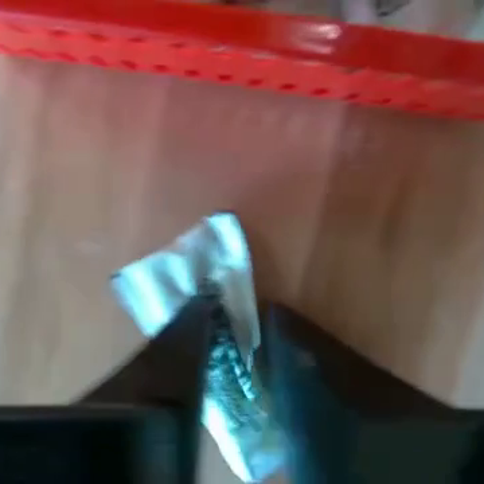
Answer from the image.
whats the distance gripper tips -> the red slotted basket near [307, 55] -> 6.9 centimeters.
